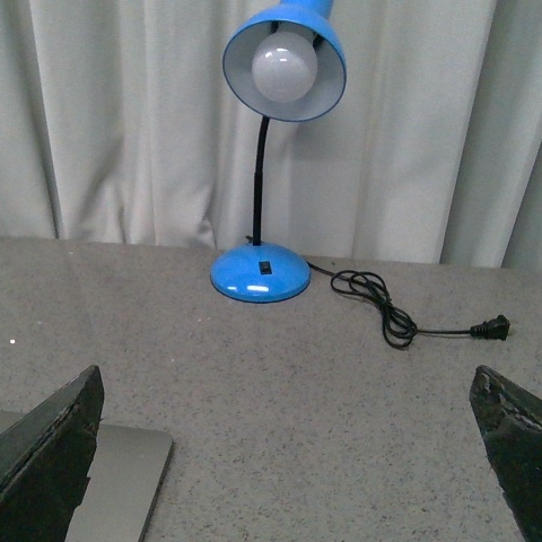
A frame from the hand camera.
So how far away from us is the laptop at pixel (122, 480) in this picture?
The camera sees the laptop at pixel (122, 480) at a depth of 34.6 centimeters.

How do I reposition the tool tip sideways and up or down so it's aimed at the laptop at pixel (122, 480)?
The alignment correction needed for the laptop at pixel (122, 480) in the gripper's own frame is 10.0 centimeters left and 24.0 centimeters down.

